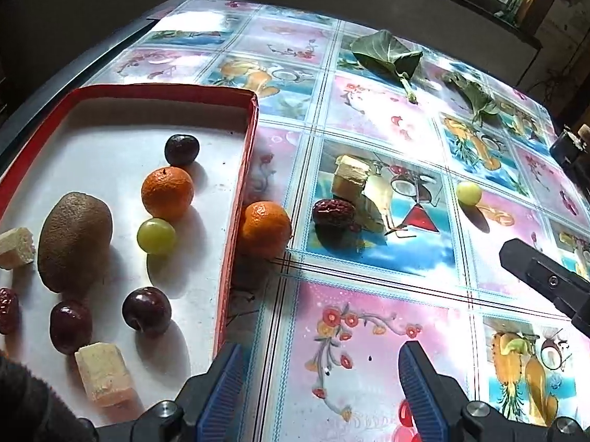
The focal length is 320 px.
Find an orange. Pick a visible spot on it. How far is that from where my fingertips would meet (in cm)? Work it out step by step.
Where the fingertips would meet: at (321, 347), depth ≈ 13.1 cm
Orange: at (266, 230), depth ≈ 18.0 cm
Ahead = object depth - fingertip depth = 18.0 - 13.1 = 4.9 cm
Right of the fingertips ≈ -3.1 cm
Down from the fingertips ≈ -5.4 cm
Total distance = √(ahead² + right² + down²) = √(4.9² + (-3.1)² + (-5.4)²) = 7.9 cm
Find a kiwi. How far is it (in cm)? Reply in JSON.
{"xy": [74, 242], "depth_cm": 14.2}
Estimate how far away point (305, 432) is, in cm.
15.7
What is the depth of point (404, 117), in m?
0.336
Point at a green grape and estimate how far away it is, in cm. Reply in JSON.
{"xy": [468, 192], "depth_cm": 27.1}
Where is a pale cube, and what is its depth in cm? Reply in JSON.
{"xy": [350, 175], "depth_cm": 22.6}
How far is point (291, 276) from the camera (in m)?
0.203
